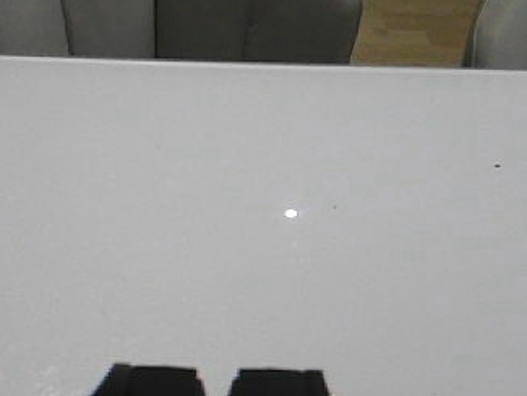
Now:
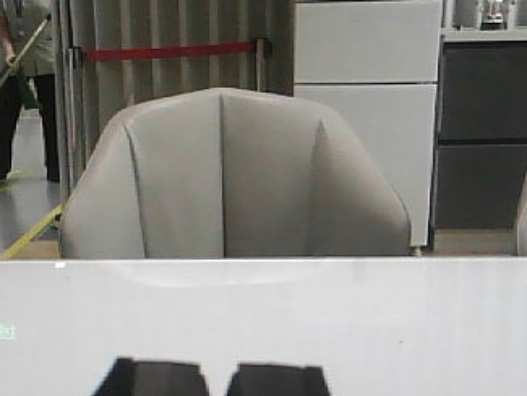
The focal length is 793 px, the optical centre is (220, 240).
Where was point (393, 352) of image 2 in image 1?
[325, 220]
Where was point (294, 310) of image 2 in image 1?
[226, 149]
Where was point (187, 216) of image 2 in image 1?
out of view
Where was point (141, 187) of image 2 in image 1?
out of view
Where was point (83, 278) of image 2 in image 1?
out of view
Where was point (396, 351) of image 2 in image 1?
[329, 217]
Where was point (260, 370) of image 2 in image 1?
on the gripper
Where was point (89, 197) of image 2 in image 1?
out of view
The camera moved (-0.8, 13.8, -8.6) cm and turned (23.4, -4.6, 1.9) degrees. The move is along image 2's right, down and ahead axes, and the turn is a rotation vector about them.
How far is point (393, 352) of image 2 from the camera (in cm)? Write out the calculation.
Same point in image 1: (325, 220)
Lens distortion: small
With the camera's turn undone = (325, 220) rotated by (-23.4, 4.6, -1.9) degrees = (407, 557)
Shift in y = 557 − 352 = 205 px
Pixels from centre = 557 − 240 = 317 px
Depth = (focal length × move down − pixels from centre × move ahead) / shift = (793 × 13.8 − 317 × (-8.6)) / 205 = (10943.4 − (-2726.2)) / 205 = 13669.6 / 205 = 66.7 cm
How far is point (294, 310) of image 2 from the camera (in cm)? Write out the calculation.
Same point in image 1: (226, 149)
Lens distortion: small
With the camera's turn undone = (226, 149) rotated by (-23.4, 4.6, -1.9) degrees = (295, 479)
Shift in y = 479 − 310 = 169 px
Pixels from centre = 479 − 240 = 239 px
Depth = (focal length × move down − pixels from centre × move ahead) / shift = (793 × 13.8 − 239 × (-8.6)) / 169 = (10943.4 − (-2055.4)) / 169 = 12998.8 / 169 = 76.9 cm
